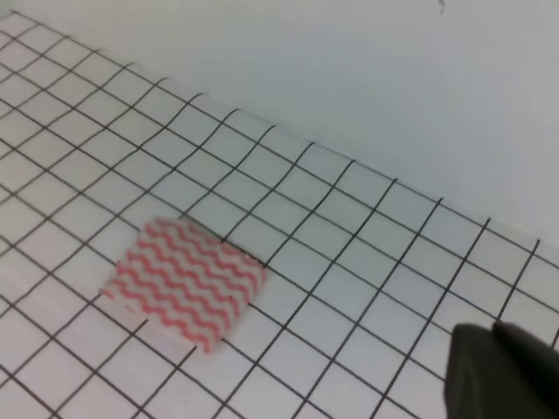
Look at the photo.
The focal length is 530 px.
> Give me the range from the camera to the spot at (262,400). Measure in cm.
Its depth is about 41.8 centimeters.
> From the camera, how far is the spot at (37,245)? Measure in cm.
Roughly 49.1 centimeters.
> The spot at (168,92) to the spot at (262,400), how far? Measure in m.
Roughly 0.372 meters.
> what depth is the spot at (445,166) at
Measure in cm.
Around 50.9 centimeters.
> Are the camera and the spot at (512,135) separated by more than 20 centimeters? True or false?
true
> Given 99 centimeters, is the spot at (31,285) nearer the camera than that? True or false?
true
